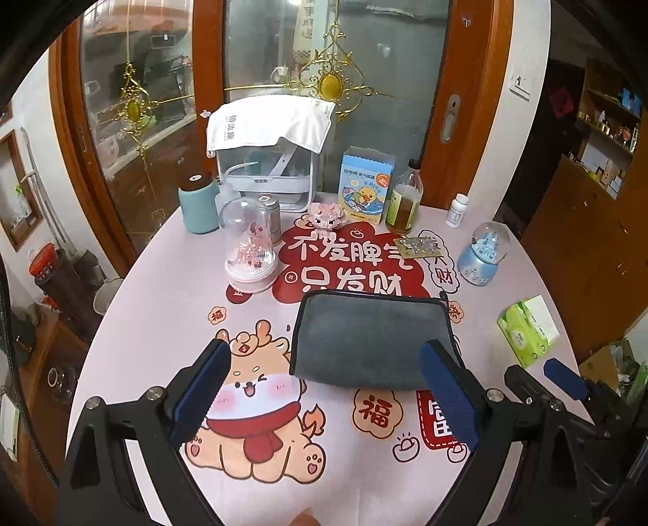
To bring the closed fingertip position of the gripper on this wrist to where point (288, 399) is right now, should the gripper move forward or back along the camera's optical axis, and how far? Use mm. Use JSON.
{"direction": "forward", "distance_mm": 210}

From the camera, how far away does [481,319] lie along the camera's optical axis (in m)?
0.458

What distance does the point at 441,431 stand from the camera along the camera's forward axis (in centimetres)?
30.6

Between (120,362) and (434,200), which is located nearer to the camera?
(120,362)

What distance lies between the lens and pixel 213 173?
56.1cm

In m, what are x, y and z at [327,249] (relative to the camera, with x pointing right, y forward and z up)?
(0.012, 0.568, 0.057)

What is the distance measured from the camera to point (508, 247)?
0.448 metres

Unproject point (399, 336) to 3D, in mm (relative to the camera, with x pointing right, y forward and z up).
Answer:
(137, 417, -109)

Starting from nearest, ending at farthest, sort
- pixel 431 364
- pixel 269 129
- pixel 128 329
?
pixel 431 364 → pixel 128 329 → pixel 269 129

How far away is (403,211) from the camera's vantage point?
567mm

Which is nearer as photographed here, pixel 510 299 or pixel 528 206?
pixel 510 299

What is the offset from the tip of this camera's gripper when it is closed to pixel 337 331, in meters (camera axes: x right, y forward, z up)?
(0.027, 0.285, -0.061)

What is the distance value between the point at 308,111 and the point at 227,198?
0.265 metres

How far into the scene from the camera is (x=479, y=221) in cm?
73.1

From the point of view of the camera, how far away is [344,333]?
1.357 ft

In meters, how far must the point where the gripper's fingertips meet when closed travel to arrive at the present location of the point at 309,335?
0.279

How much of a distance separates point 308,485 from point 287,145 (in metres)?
0.645

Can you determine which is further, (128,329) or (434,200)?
(434,200)

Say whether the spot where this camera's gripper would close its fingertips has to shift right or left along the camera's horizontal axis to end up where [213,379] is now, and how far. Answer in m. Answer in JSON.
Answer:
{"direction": "left", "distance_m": 0.046}

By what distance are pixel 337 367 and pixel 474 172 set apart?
71.5 cm

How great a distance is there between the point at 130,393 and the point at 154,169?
2.948ft

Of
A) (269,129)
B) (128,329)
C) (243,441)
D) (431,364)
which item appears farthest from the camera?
(269,129)

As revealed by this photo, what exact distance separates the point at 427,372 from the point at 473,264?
49.3 centimetres

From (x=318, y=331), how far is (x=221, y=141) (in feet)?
1.530

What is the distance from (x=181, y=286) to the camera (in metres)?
0.465

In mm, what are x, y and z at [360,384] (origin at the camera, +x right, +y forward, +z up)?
(57, 347, -165)

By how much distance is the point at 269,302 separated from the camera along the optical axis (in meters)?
0.460
